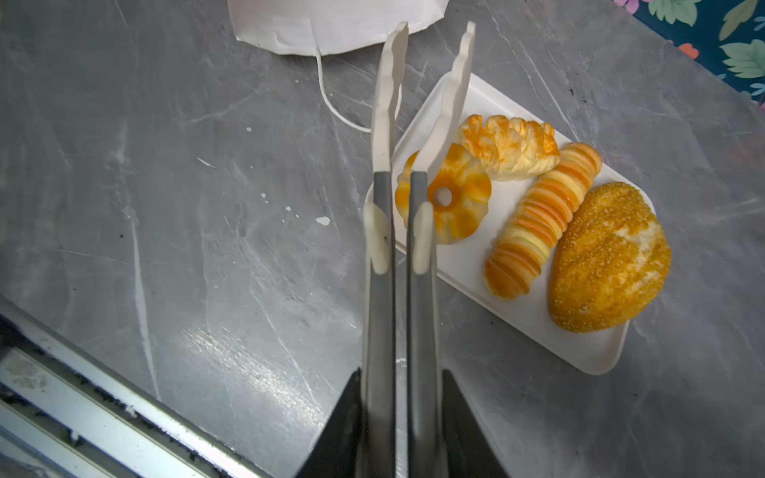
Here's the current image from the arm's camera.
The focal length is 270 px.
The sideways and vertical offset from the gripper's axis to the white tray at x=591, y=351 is 8.0 inches right and 5.8 inches down.
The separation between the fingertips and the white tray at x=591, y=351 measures 11.3 inches.
